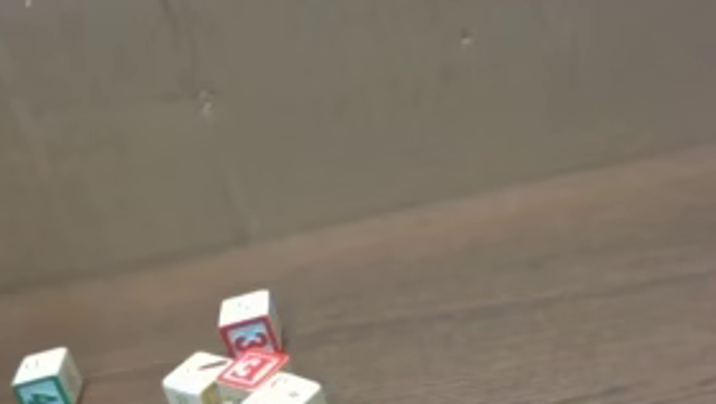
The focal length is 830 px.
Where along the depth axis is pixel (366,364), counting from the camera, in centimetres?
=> Around 45.4 cm.
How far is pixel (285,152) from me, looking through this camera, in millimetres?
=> Around 621 mm.
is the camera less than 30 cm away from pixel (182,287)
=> No.
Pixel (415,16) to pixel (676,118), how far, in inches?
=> Around 7.6 in.
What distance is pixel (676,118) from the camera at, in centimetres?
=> Around 59.7 cm.
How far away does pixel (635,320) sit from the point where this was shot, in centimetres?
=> Around 43.4 cm.
